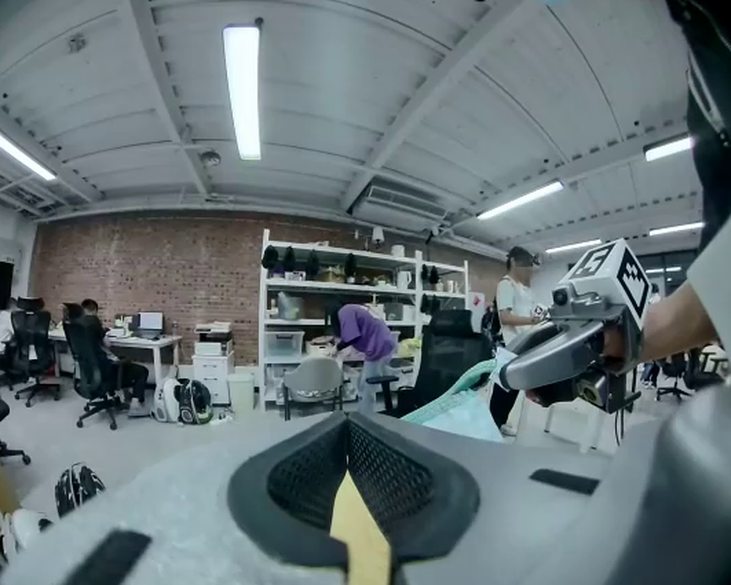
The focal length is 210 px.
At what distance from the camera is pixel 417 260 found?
2.945 metres

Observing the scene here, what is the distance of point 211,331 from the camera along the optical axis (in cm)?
196.2

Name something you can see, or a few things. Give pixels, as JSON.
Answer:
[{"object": "pouch", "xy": [472, 405]}]

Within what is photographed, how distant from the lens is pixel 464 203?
2986mm

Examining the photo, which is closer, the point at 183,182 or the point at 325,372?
the point at 325,372

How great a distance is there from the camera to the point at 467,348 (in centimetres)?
120.2

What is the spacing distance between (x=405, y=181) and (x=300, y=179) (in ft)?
4.658

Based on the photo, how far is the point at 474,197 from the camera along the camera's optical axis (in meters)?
3.031

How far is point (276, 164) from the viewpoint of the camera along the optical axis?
229.7cm

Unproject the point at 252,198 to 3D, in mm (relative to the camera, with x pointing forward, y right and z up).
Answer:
(2666, -1611, 1400)

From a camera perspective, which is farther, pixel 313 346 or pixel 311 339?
pixel 311 339

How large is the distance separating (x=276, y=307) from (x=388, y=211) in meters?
2.112

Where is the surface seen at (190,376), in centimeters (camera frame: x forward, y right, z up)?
(203.0, -226.2, -106.6)

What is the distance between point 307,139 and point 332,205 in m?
1.358

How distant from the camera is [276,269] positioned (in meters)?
2.305

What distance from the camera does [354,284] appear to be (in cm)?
270.3

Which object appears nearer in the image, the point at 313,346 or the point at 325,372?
the point at 325,372

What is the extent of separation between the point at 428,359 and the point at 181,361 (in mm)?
3041
